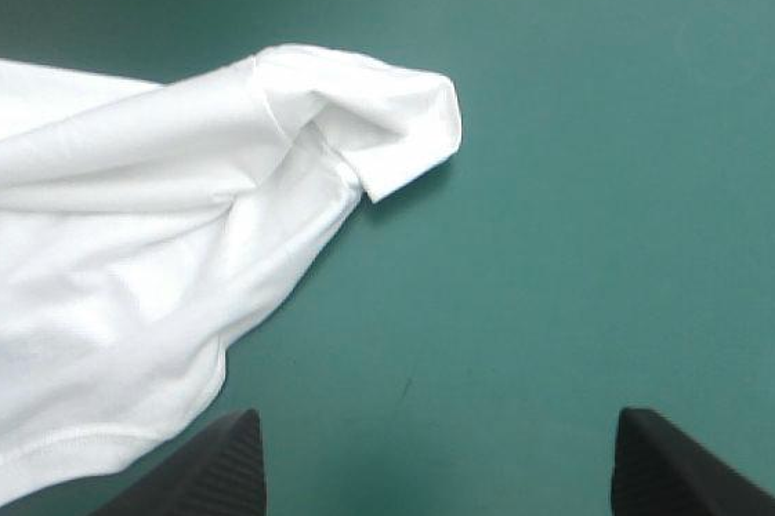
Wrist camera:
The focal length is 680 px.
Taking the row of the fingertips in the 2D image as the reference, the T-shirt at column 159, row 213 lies above it.
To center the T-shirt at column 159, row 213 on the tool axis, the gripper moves 0.16m left and 0.03m down.
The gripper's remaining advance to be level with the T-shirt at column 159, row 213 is 0.29m.
